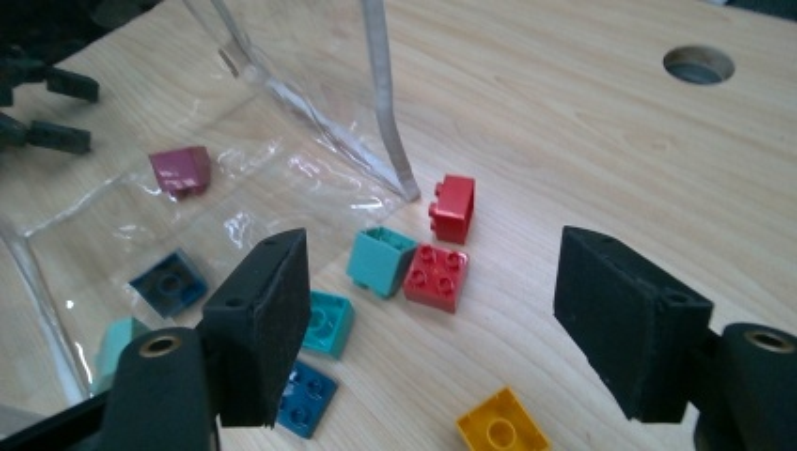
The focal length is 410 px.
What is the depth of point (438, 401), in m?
0.218
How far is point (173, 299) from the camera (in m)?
0.255
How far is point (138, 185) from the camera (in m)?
0.336
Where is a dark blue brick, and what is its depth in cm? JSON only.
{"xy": [170, 282], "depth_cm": 25.3}
